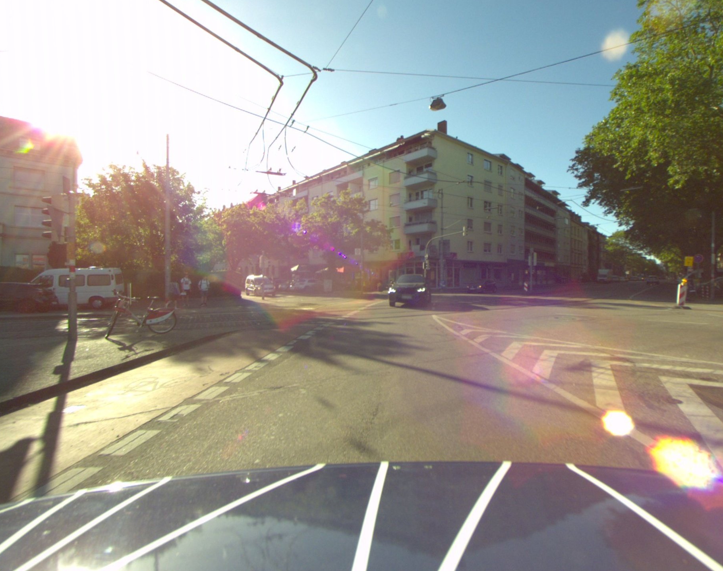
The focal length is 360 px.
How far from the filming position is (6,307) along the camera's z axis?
16592 mm

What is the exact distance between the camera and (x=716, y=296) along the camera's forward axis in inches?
683

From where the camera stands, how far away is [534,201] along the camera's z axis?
57260 millimetres

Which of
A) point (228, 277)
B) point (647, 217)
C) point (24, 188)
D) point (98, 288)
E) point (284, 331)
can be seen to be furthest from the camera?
point (647, 217)

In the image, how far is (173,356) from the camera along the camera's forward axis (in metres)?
7.74

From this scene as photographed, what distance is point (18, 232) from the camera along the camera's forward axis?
114 feet

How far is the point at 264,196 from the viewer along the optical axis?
51.8ft

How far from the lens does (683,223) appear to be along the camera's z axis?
139 ft

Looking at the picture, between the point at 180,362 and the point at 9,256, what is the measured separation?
38925mm

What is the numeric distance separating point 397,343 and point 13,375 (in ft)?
22.7

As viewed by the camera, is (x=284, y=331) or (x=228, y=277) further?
(x=228, y=277)

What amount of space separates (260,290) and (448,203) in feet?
74.0

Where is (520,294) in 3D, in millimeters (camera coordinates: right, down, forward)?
(8945, 464, 19518)

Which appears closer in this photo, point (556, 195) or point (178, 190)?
point (178, 190)

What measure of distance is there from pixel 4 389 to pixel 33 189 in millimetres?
40046

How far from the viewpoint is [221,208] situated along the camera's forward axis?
59.1 m

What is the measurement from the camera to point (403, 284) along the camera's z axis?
62.1ft

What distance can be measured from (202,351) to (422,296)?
1187 cm

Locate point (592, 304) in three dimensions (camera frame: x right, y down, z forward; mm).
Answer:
(8755, 719, 13004)

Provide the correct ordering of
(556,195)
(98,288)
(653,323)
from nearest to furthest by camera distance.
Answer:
1. (653,323)
2. (98,288)
3. (556,195)

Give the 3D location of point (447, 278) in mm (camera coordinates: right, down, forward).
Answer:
(10149, -745, 40851)

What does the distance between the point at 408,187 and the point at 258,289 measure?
798 inches

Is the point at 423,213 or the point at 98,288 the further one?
the point at 423,213
